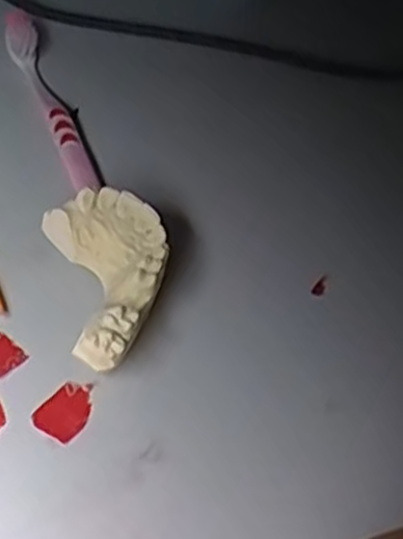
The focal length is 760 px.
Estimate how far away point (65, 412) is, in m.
0.247
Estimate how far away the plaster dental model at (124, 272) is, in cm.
26.6
